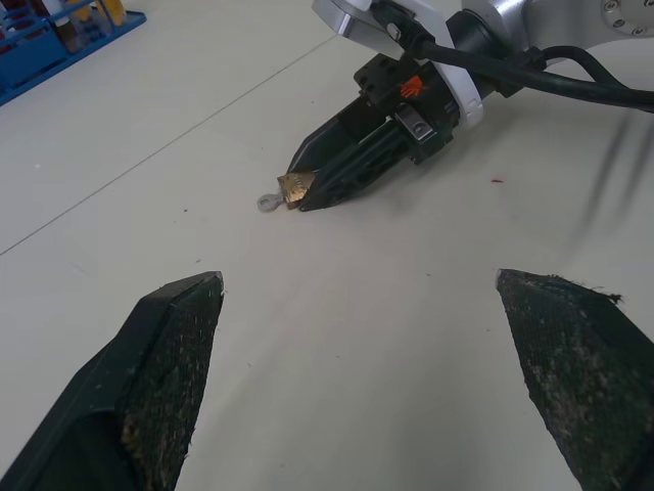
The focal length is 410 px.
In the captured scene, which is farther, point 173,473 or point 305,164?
point 305,164

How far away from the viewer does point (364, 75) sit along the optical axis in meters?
0.221

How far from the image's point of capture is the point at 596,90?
0.157m

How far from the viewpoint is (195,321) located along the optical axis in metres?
0.083

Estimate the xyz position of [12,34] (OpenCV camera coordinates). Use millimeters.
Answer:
(-345, -233, 432)

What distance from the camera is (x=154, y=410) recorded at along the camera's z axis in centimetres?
6.4

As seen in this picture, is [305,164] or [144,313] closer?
[144,313]

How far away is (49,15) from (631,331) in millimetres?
608

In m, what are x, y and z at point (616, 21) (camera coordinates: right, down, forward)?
(0.143, -0.111, 0.195)

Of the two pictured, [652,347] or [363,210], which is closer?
[652,347]

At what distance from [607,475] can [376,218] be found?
18.0 cm

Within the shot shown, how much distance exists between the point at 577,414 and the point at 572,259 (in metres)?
0.154

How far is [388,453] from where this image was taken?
0.458 ft

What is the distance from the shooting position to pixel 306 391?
172 millimetres

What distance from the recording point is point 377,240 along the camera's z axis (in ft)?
0.735

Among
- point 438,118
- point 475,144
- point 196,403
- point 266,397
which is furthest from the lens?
point 475,144

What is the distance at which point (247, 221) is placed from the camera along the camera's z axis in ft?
0.813

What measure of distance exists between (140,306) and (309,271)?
146mm

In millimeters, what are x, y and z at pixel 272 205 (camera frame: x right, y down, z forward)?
(-35, -26, 252)

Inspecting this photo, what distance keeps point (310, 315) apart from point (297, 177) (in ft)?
0.302

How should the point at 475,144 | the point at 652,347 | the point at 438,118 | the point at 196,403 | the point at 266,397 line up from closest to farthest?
the point at 652,347 → the point at 196,403 → the point at 266,397 → the point at 438,118 → the point at 475,144

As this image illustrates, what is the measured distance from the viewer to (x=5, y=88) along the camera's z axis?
44.2 centimetres

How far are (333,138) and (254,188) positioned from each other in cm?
6.4
